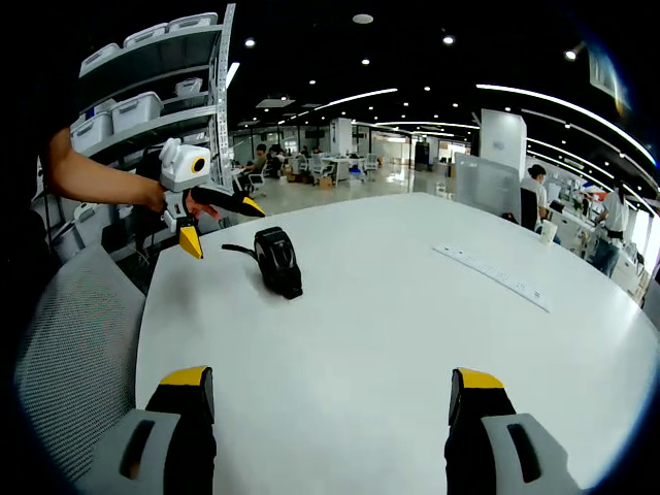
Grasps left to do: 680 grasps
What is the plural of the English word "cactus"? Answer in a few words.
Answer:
Cacti or cactuses.
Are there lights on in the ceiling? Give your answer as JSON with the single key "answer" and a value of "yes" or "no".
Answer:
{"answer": "yes"}
In the actual world, point (367, 316) is how far from the white table located at (392, 309)?
Answer:
Roughly 3.7 centimetres.
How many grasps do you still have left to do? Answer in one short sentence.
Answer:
I have 680 grasps left to do.
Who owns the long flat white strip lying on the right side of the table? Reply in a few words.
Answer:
Can't tell from the photo.
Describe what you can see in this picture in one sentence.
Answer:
A white table with a black tape measure and a flat white strip on it stands in a large office, with a person's arm holding a white gripper with black and yellow fingers on the left and people at desks in the background.
